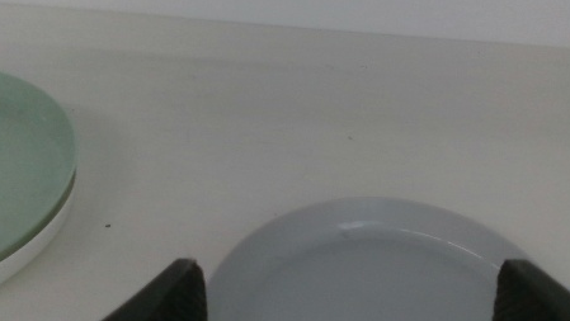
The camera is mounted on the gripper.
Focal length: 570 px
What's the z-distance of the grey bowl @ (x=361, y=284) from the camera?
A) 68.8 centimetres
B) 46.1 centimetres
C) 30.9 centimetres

C

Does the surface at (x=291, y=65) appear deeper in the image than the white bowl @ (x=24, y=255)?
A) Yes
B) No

A

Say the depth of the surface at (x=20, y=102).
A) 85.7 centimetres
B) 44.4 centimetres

B

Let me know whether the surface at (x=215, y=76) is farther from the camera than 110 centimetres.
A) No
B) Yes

A

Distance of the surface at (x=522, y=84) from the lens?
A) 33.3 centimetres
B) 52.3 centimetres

B

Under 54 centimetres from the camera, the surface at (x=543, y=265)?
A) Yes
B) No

A

